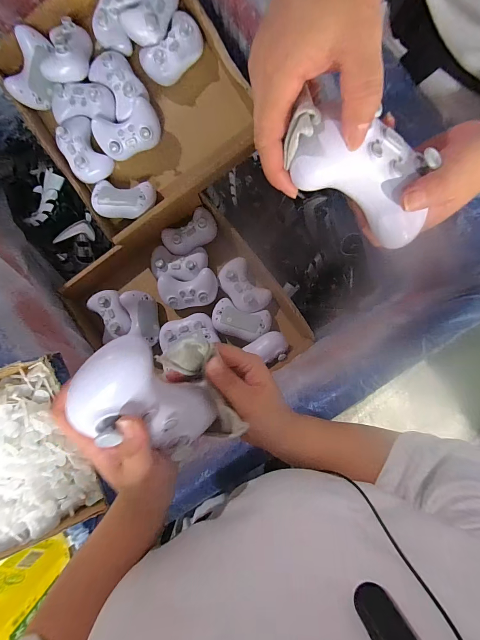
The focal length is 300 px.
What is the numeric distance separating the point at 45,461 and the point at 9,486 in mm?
53

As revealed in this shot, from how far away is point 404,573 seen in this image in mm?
163

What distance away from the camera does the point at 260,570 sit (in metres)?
0.193

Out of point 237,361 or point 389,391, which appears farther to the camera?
point 389,391

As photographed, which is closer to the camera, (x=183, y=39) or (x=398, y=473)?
(x=398, y=473)

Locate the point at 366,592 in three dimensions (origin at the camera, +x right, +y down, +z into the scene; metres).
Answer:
(0.066, 0.143, 0.159)

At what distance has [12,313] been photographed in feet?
1.462

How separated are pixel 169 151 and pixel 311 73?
46.7 centimetres

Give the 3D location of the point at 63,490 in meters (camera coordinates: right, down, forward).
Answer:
(-0.202, 0.196, 0.347)

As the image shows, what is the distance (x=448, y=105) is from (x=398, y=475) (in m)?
0.363

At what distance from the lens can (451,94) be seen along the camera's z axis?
298 millimetres

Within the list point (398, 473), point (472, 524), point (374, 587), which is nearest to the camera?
point (374, 587)

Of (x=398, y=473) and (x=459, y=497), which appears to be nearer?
(x=459, y=497)

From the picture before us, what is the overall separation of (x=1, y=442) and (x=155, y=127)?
0.530m

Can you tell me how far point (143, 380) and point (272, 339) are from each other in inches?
14.71

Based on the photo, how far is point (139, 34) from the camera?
1.711ft

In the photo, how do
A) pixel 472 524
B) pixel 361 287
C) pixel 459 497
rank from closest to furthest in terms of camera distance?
pixel 472 524
pixel 459 497
pixel 361 287

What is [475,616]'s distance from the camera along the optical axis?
0.140 m

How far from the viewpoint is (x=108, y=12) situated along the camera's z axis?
1.671 ft

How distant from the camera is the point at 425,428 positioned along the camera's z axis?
0.670 meters

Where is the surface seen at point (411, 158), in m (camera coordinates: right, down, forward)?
(0.116, -0.110, 0.205)

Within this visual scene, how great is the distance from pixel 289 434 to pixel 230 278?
37.3 centimetres

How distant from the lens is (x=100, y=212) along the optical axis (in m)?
0.542
